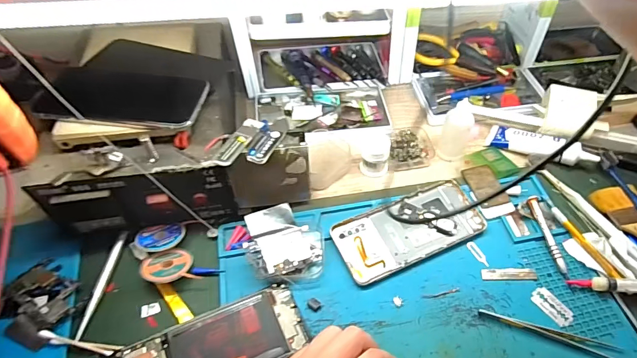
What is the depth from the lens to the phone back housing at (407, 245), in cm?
42.8
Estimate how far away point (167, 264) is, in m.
0.38
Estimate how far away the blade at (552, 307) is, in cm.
38.8
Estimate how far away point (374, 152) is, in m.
0.46
